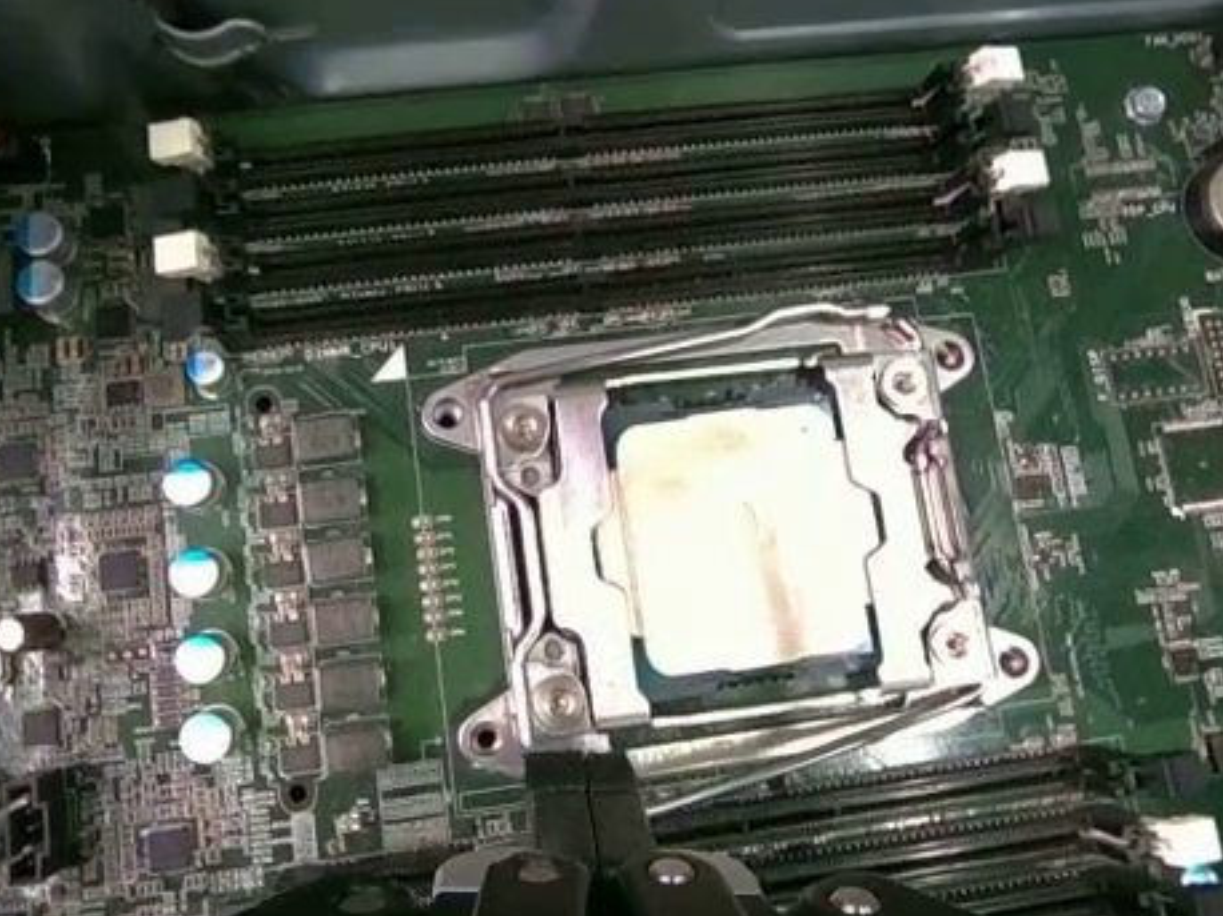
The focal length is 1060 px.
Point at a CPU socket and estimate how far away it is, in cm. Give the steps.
Location: (730, 559)
Endpoints: (498, 578), (960, 505)
Span in the image = √((960 - 498)² + (578 - 505)²) = 468 px
Real span ≈ 8.2 cm
Depth = focal length · real span / span in the image = 1060 · 8.2 / 468 = 18.6 cm
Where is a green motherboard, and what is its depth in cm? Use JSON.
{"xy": [1157, 415], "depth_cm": 19.9}
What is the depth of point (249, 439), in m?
0.186
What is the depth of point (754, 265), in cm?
19.6
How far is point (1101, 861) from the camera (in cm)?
17.6
